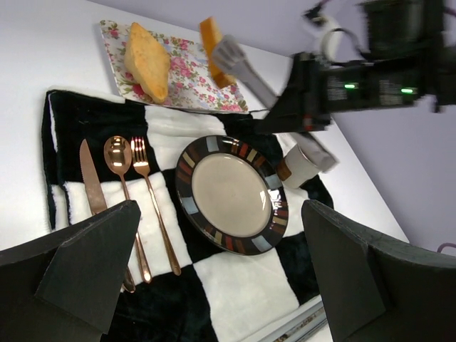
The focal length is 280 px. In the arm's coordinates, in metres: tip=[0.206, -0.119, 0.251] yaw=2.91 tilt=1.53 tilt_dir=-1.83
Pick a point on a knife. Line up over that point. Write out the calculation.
Knife: pixel (94, 192)
Where the gripper would land: (118, 297)
Error right in the picture: about -0.058 m
Error up in the picture: about 0.120 m
Picture right, in the arm's axes = (cos(yaw), sin(yaw)) = (cos(2.91), sin(2.91)) = (-0.973, 0.230)
Picture up, in the arm's axes = (-sin(yaw), cos(yaw)) = (-0.230, -0.973)
Move = error right * picture right + error up * picture up = -0.058 * (-0.973, 0.230) + 0.120 * (-0.230, -0.973) = (0.029, -0.130) m
Target = tip + move = (0.206, -0.119) + (0.029, -0.130) = (0.235, -0.249) m
Distance to move = sqrt(0.029^2 + (-0.130)^2) = 0.133 m
Lined up before the move (within 0.02 m)? 0.133 >= 0.02, so no
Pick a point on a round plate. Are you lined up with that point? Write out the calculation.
Round plate: pixel (230, 190)
Where the gripper would land: (118, 297)
Error right in the picture: about 0.147 m
Error up in the picture: about 0.190 m
Picture right, in the arm's axes = (cos(yaw), sin(yaw)) = (cos(2.91), sin(2.91)) = (-0.973, 0.230)
Picture up, in the arm's axes = (-sin(yaw), cos(yaw)) = (-0.230, -0.973)
Move = error right * picture right + error up * picture up = 0.147 * (-0.973, 0.230) + 0.190 * (-0.230, -0.973) = (-0.187, -0.151) m
Target = tip + move = (0.206, -0.119) + (-0.187, -0.151) = (0.019, -0.270) m
Distance to move = sqrt((-0.187)^2 + (-0.151)^2) = 0.240 m
Lined up (within 0.02 m)? 0.240 >= 0.02, so no
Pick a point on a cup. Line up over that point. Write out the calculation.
Cup: pixel (295, 169)
Where the gripper would land: (118, 297)
Error right in the picture: about 0.271 m
Error up in the picture: about 0.257 m
Picture right, in the arm's axes = (cos(yaw), sin(yaw)) = (cos(2.91), sin(2.91)) = (-0.973, 0.230)
Picture up, in the arm's axes = (-sin(yaw), cos(yaw)) = (-0.230, -0.973)
Move = error right * picture right + error up * picture up = 0.271 * (-0.973, 0.230) + 0.257 * (-0.230, -0.973) = (-0.323, -0.188) m
Target = tip + move = (0.206, -0.119) + (-0.323, -0.188) = (-0.117, -0.307) m
Distance to move = sqrt((-0.323)^2 + (-0.188)^2) = 0.374 m
Lined up before the move (within 0.02 m)? 0.374 >= 0.02, so no
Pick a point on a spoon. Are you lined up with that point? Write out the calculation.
Spoon: pixel (117, 149)
Where the gripper would land: (118, 297)
Error right in the picture: about -0.047 m
Error up in the picture: about 0.186 m
Picture right, in the arm's axes = (cos(yaw), sin(yaw)) = (cos(2.91), sin(2.91)) = (-0.973, 0.230)
Picture up, in the arm's axes = (-sin(yaw), cos(yaw)) = (-0.230, -0.973)
Move = error right * picture right + error up * picture up = -0.047 * (-0.973, 0.230) + 0.186 * (-0.230, -0.973) = (0.003, -0.192) m
Target = tip + move = (0.206, -0.119) + (0.003, -0.192) = (0.209, -0.311) m
Distance to move = sqrt(0.003^2 + (-0.192)^2) = 0.192 m
Lined up (within 0.02 m)? 0.192 >= 0.02, so no
